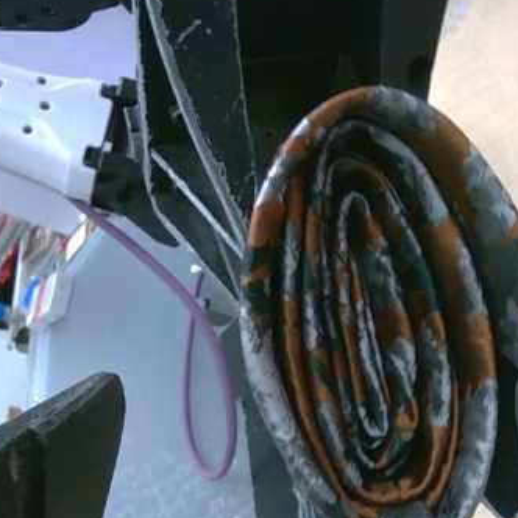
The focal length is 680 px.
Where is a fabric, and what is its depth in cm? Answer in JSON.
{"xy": [398, 297], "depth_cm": 17.1}
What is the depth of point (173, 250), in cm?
63.3
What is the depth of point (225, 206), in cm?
17.5
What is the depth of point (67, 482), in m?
0.117
